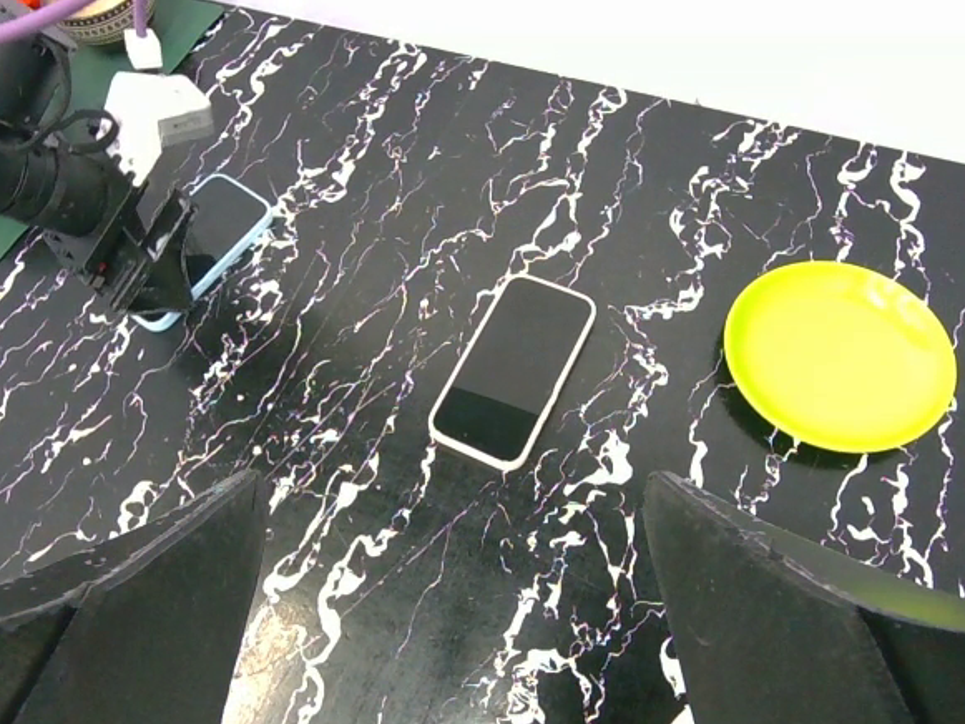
Tell me the width of the phone at <500, 391> in the real world.
Options: 75 mm | 114 mm
Answer:
75 mm
The phone at <500, 391> — depth?
Options: 275 mm | 474 mm
Answer:
474 mm
